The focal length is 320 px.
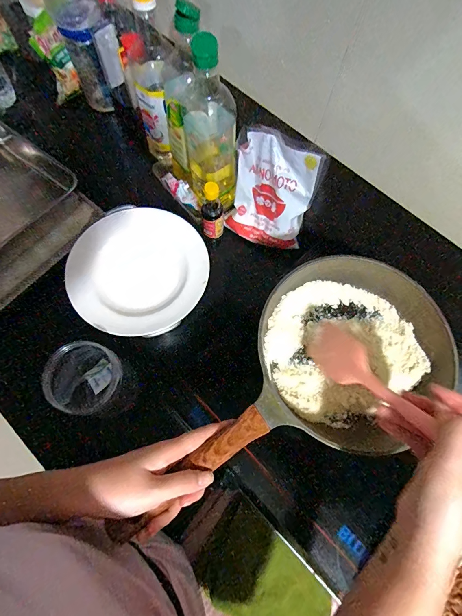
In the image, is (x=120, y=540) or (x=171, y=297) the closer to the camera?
(x=120, y=540)

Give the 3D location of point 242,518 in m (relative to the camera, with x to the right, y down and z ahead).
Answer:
(0.016, 0.308, 0.475)

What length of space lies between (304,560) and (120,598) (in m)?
0.306

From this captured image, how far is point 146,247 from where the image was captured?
20.90 inches

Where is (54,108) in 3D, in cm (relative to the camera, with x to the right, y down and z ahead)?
(-43.2, -48.9, 79.3)

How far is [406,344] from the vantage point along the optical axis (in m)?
0.451

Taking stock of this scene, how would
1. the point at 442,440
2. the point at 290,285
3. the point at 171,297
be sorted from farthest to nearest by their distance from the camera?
the point at 171,297 → the point at 290,285 → the point at 442,440

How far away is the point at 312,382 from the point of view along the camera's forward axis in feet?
1.407

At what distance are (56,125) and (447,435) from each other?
1.018 meters

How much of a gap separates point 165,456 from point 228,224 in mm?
452

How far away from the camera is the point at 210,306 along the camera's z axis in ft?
2.149

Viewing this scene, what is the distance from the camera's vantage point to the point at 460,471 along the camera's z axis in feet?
0.805

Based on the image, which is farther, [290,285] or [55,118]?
[55,118]

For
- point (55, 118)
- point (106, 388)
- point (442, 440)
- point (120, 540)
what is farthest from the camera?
point (55, 118)

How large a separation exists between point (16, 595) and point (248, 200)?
580 millimetres

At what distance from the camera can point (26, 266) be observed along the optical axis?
0.600m

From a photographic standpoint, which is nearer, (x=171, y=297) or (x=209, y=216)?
(x=171, y=297)

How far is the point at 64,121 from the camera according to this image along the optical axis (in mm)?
815

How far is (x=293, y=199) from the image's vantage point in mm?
558

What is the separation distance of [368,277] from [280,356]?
0.174 meters

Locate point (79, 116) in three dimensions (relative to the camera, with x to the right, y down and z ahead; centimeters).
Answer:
(-37.8, -47.7, 80.7)

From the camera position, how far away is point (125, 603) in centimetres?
24.0

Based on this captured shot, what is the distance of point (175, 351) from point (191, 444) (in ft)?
1.040
